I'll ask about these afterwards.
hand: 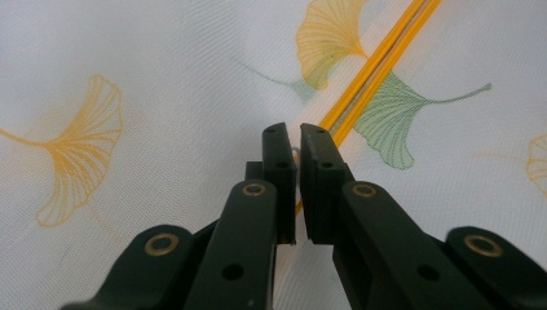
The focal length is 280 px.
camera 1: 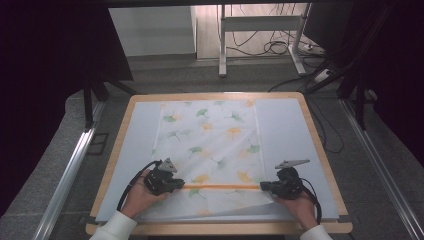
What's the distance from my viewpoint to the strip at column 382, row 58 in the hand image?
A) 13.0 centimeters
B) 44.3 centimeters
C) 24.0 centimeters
A) 13.0 centimeters
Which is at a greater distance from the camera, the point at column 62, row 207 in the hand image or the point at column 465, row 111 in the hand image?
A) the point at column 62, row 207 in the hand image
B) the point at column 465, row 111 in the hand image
B) the point at column 465, row 111 in the hand image
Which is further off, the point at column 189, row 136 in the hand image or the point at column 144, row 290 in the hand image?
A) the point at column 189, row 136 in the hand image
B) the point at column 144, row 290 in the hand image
A) the point at column 189, row 136 in the hand image
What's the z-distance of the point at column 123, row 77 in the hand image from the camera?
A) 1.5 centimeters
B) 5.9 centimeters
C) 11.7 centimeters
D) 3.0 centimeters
C) 11.7 centimeters
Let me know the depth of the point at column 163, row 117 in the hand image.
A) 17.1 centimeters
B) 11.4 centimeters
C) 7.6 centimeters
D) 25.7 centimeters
B) 11.4 centimeters
